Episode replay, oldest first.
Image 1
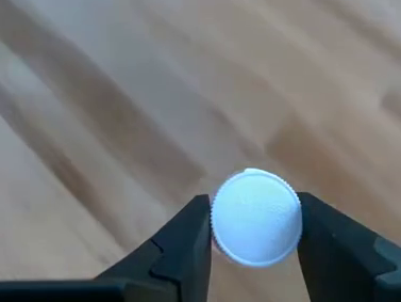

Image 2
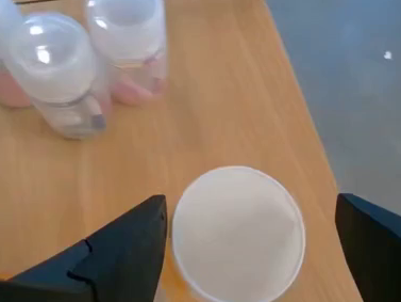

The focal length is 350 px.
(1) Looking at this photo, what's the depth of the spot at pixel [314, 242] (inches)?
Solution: around 7.0 inches
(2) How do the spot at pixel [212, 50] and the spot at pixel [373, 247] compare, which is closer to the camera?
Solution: the spot at pixel [373, 247]
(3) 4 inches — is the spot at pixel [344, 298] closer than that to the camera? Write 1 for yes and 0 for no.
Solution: 0
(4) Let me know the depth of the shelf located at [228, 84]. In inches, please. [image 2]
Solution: around 7.8 inches
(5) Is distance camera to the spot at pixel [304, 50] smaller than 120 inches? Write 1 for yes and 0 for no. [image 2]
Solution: 1
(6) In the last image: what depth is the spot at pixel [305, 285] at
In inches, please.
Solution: around 6.8 inches
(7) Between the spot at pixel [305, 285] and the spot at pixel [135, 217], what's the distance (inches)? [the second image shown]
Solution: around 4.7 inches
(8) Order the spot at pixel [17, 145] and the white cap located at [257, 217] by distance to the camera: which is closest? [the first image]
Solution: the white cap located at [257, 217]
